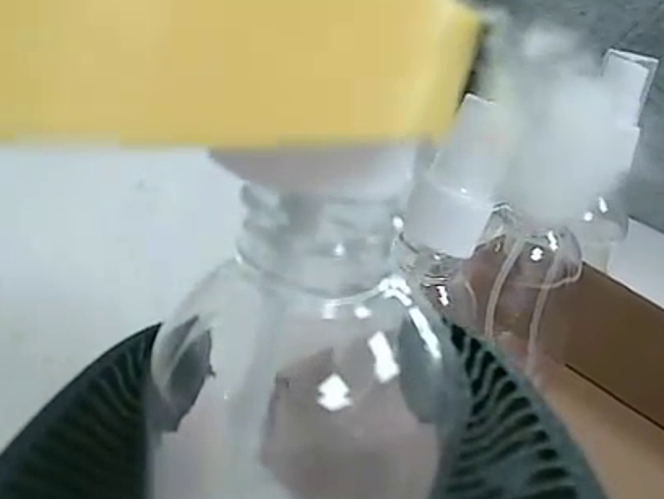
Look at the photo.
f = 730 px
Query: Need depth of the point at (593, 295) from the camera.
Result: About 35.0 centimetres from the camera.
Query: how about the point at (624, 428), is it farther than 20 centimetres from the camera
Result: Yes.
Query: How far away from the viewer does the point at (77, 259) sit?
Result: Roughly 39.0 centimetres.
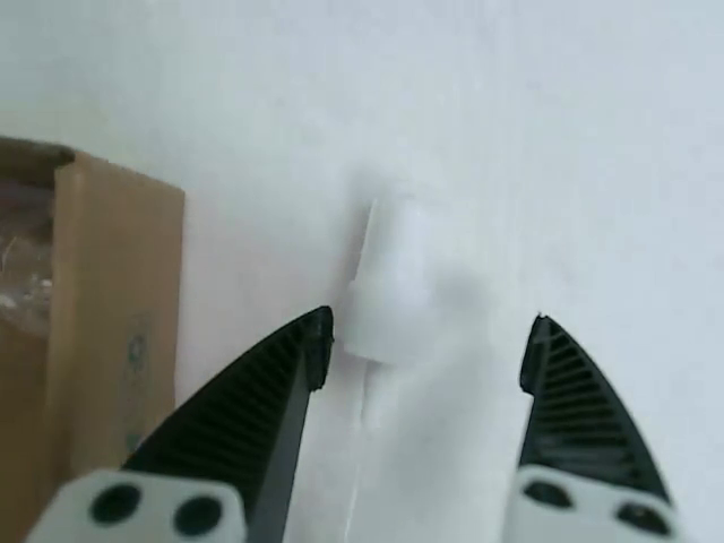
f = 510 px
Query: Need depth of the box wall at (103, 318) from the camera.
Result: About 11.3 centimetres from the camera.
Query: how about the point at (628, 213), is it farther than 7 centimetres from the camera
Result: Yes.
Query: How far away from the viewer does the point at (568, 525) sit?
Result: Roughly 7.1 centimetres.
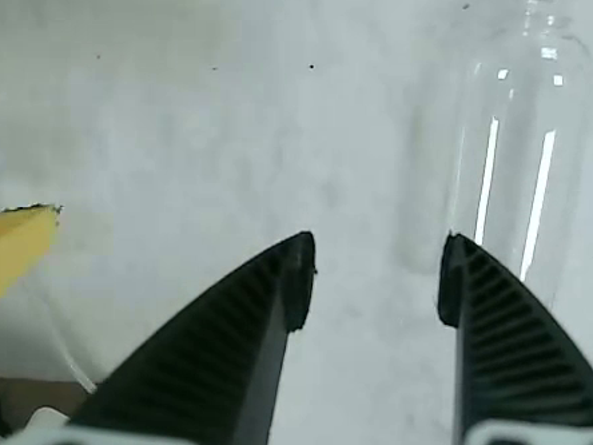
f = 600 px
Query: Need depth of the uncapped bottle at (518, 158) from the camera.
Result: About 21.1 centimetres from the camera.
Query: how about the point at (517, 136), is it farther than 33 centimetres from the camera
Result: No.
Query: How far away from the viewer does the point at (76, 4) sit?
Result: Roughly 19.4 centimetres.
